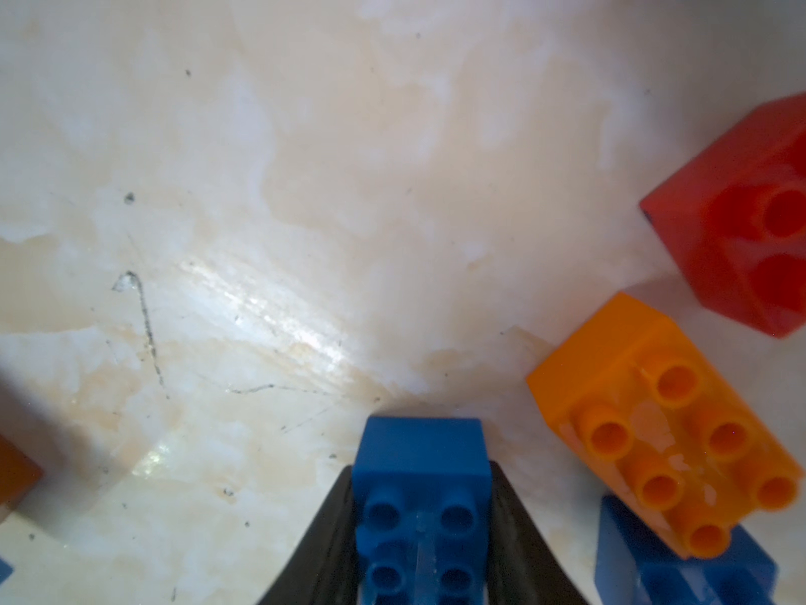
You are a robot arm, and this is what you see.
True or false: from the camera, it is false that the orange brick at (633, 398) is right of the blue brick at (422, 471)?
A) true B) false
B
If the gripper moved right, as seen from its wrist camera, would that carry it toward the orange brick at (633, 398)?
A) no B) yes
B
